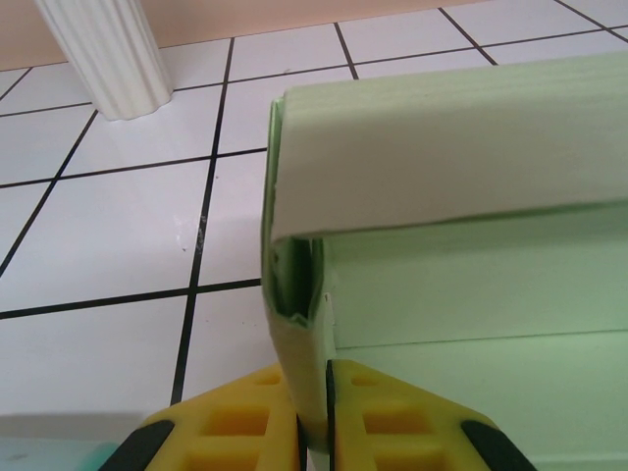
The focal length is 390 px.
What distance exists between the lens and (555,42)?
29.2cm

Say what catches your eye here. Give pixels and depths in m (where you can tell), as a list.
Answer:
- paper box (442, 147)
- vase (103, 49): 0.245 m

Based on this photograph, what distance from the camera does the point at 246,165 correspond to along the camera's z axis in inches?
8.90

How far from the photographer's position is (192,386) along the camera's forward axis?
0.452 ft

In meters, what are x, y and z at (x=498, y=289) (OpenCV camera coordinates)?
(0.056, 0.016, 0.117)

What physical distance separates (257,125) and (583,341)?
0.210 m

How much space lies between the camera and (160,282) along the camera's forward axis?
17.3 centimetres

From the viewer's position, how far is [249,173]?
221mm

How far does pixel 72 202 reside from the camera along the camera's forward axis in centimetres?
22.0

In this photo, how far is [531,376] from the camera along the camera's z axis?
0.127m

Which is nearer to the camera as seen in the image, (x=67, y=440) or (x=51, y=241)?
(x=67, y=440)

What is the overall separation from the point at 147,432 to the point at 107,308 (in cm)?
12.2

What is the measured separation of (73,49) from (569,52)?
0.341 meters

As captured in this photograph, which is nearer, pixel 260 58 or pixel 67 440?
pixel 67 440

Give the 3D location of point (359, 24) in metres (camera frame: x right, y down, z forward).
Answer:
(0.045, -0.200, 0.362)

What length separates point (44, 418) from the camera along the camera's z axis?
0.135 meters

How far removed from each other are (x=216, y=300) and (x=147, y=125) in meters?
0.170

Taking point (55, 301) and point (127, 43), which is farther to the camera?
point (127, 43)
